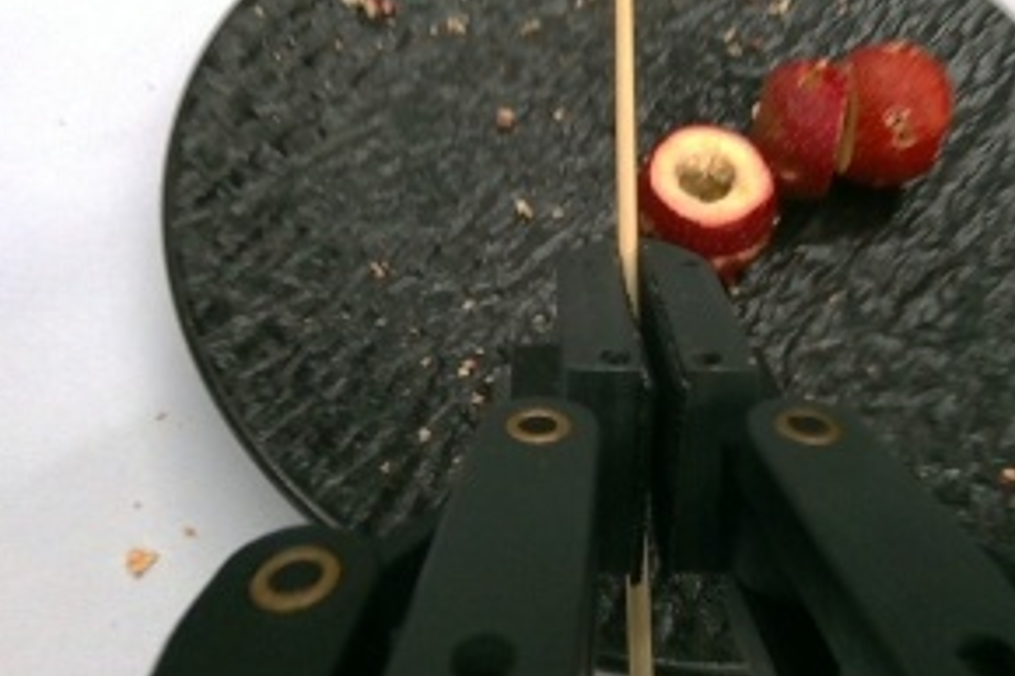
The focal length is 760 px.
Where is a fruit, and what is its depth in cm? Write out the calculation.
Location: (705, 187)
Edges: (651, 159), (772, 230)
Apparent size = sqrt((772 - 651)^2 + (230 - 159)^2) = 140 px
True size: about 2.8 cm
Distance = focal length * true size / apparent size = 760 * 2.8 / 140 = 15.2 cm
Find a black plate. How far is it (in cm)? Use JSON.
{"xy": [943, 302], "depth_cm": 16.1}
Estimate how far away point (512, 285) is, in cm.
15.6
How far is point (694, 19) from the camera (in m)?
0.200
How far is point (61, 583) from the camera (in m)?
0.130
